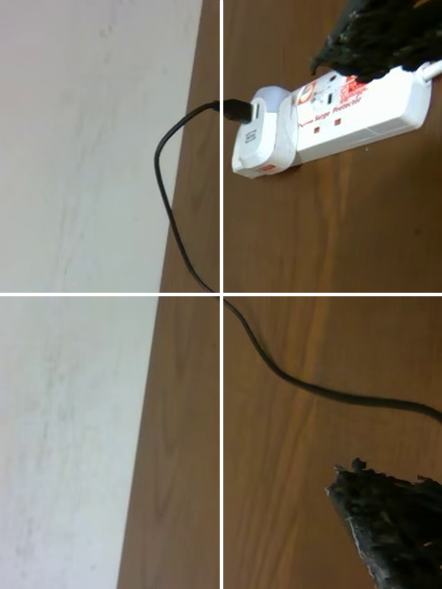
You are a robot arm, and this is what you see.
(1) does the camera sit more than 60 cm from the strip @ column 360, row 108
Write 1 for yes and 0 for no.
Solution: 0
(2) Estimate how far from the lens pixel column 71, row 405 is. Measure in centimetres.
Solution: 57 cm.
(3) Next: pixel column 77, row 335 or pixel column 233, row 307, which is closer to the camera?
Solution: Pixel column 233, row 307.
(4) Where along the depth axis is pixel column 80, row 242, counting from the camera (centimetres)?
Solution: 56 cm.
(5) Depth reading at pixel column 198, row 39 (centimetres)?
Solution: 58 cm.
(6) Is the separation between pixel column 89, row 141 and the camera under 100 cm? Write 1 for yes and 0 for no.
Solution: 1
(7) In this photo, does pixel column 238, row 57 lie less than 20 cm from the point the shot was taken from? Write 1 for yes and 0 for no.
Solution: 0
